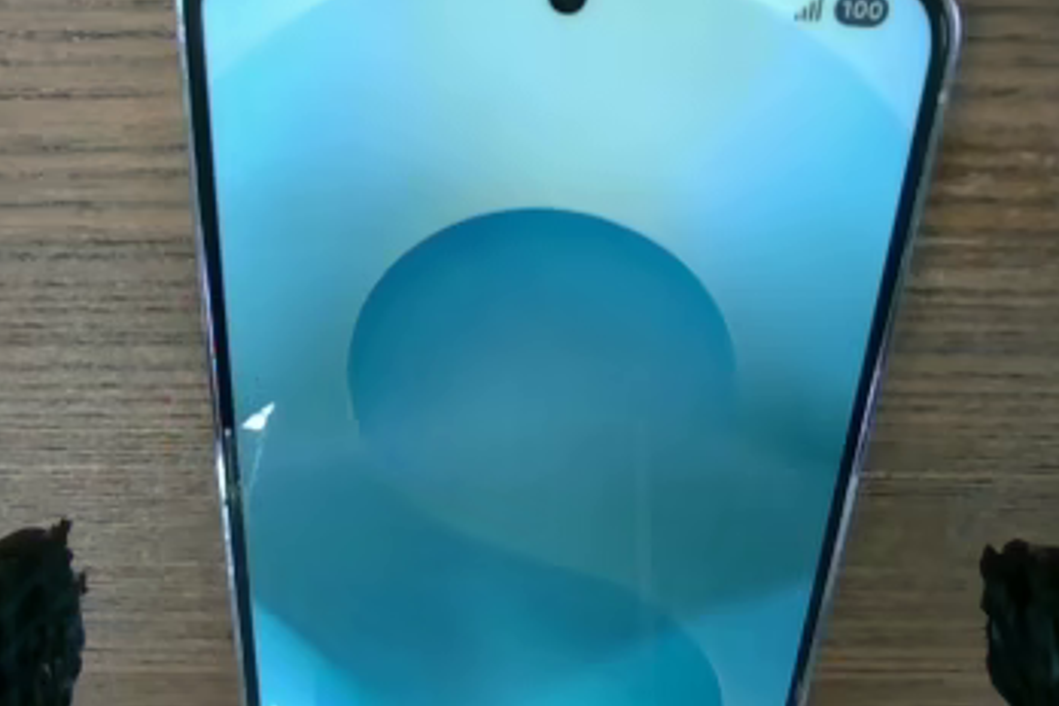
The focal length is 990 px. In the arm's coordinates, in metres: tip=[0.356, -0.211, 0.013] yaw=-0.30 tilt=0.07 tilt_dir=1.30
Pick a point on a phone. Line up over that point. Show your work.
Phone: pixel (555, 360)
Going straight down, the gripper lands at: (548, 485)
Gap right in the picture: about 0.001 m
Gap up in the picture: about 0.016 m
Picture right, in the arm's axes = (cos(yaw), sin(yaw)) = (cos(-0.30), sin(-0.30)) = (0.955, -0.296)
Picture up, in the arm's axes = (-sin(yaw), cos(yaw)) = (0.296, 0.955)
Move = gap right * picture right + gap up * picture up = 0.001 * (0.955, -0.296) + 0.016 * (0.296, 0.955) = (0.006, 0.015) m
Goal = tip + move = (0.356, -0.211) + (0.006, 0.015) = (0.362, -0.196) m
Length of the move = sqrt(0.006^2 + 0.015^2) = 0.016 m
Lined up before moving (within 0.02 m)? 0.016 < 0.02, so yes
